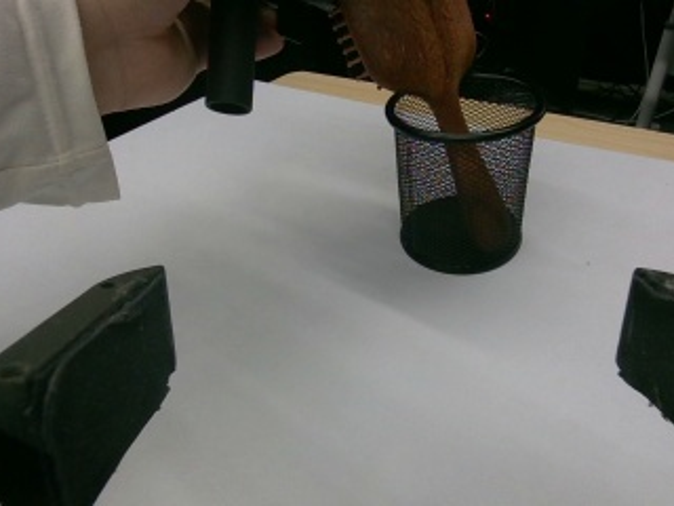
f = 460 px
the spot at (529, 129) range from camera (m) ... 0.240
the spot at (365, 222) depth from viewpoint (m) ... 0.349
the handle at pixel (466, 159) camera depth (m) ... 0.240
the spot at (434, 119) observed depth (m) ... 0.279
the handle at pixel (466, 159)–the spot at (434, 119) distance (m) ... 0.051
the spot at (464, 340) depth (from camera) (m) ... 0.253
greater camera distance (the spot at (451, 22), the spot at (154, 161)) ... spot at (154, 161)
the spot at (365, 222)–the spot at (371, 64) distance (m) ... 0.124
